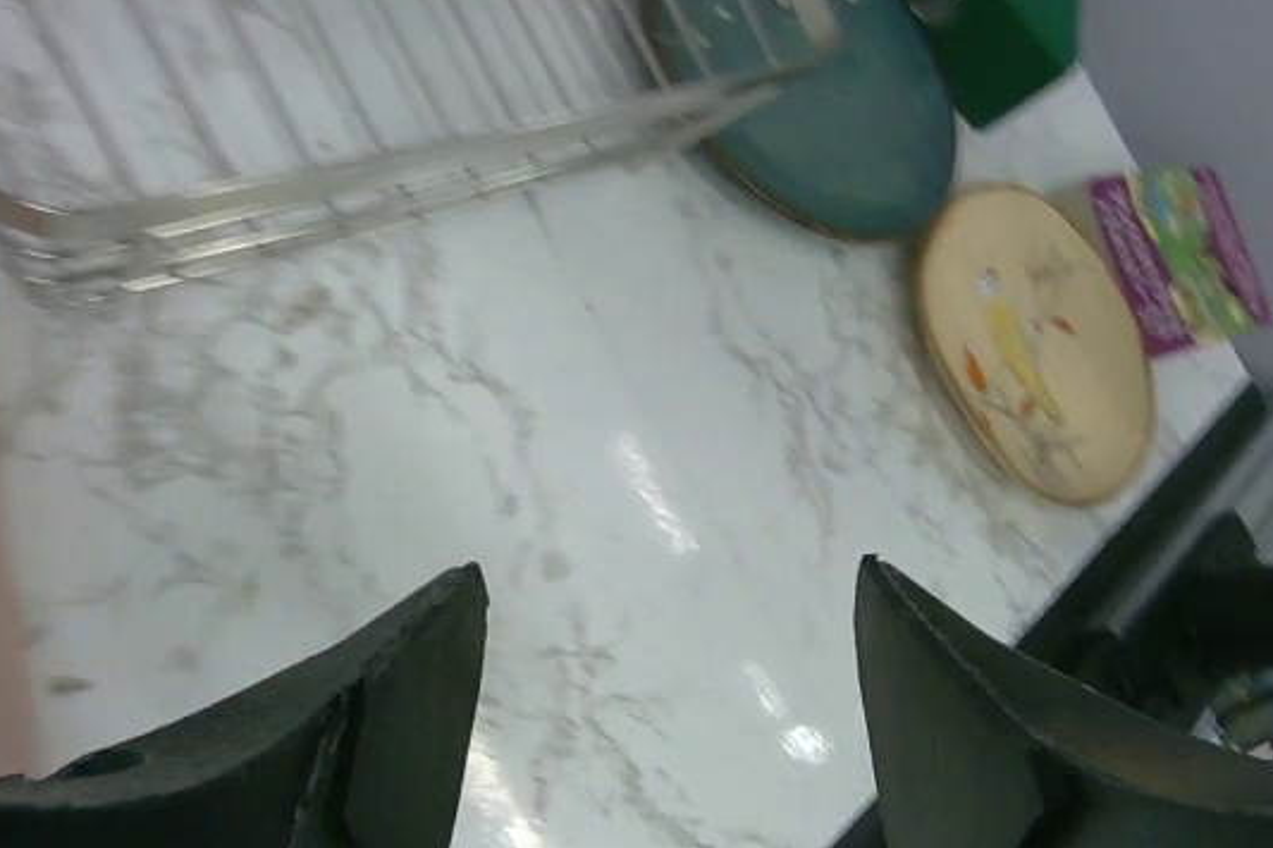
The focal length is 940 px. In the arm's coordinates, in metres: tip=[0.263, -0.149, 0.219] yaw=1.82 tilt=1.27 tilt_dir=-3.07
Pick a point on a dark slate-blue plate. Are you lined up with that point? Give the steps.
Dark slate-blue plate: at (849, 151)
Spot straight below the gripper: (372, 705)
Gap right in the image: about 0.223 m
Gap up in the image: about 0.310 m
Image right, in the arm's axes = (cos(yaw), sin(yaw)) = (cos(1.82), sin(1.82)) = (-0.247, 0.969)
Image up, in the arm's axes = (-sin(yaw), cos(yaw)) = (-0.969, -0.247)
Move = gap right * image right + gap up * image up = 0.223 * (-0.247, 0.969) + 0.310 * (-0.969, -0.247) = (-0.355, 0.140) m
Target = tip + move = (0.263, -0.149) + (-0.355, 0.140) = (-0.092, -0.009) m
Distance to move = sqrt((-0.355)^2 + 0.140^2) = 0.382 m
Lined up (within 0.02 m)? 0.382 >= 0.02, so no
